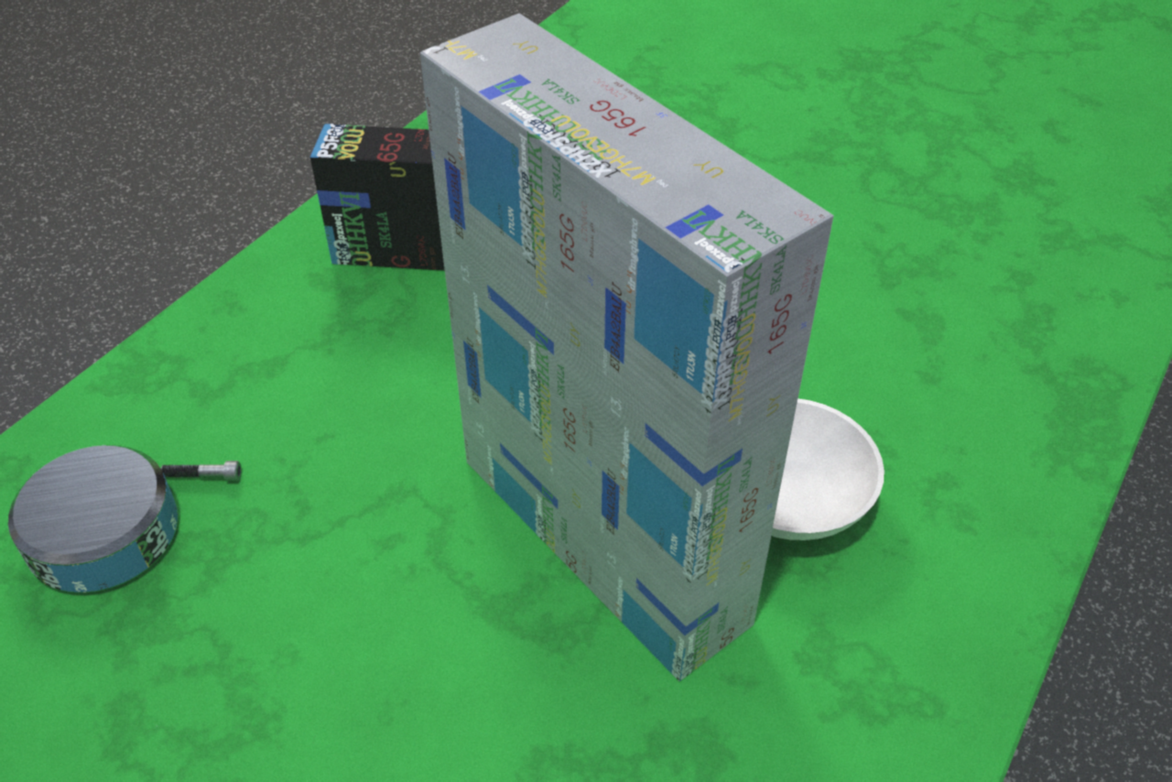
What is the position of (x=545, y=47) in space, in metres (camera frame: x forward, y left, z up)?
(0.508, 0.018, 0.152)

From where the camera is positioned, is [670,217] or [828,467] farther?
[828,467]

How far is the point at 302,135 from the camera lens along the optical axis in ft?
7.462

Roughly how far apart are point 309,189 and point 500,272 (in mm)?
1709

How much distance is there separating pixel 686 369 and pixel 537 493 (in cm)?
20.7

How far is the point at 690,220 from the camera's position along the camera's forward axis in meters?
0.423

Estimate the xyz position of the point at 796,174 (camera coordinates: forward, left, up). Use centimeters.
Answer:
(91.5, -16.7, 17.2)

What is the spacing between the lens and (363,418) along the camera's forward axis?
2.405 ft

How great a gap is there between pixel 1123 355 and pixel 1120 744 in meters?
0.812

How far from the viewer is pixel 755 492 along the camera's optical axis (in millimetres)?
526

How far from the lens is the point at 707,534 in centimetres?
51.8

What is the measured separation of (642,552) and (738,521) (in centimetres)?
5.7

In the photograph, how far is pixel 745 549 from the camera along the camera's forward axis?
55.8 cm

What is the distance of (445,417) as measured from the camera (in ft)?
2.409

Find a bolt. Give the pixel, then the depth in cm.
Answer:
[205,471], 69.1 cm

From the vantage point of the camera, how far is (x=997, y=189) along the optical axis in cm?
90.2

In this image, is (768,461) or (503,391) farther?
(503,391)

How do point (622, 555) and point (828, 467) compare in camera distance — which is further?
point (828, 467)
